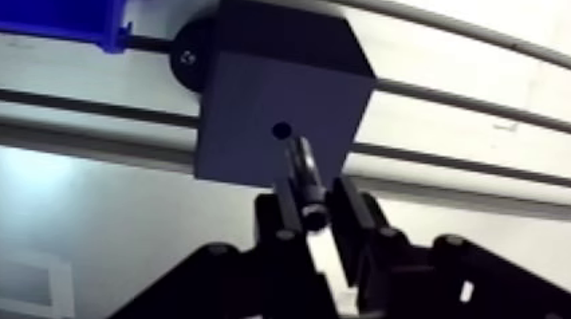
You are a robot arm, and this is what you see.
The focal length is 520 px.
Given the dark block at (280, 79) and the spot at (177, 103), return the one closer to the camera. The closer one is the dark block at (280, 79).
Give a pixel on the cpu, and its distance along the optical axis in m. The camera can't see the cpu from here.
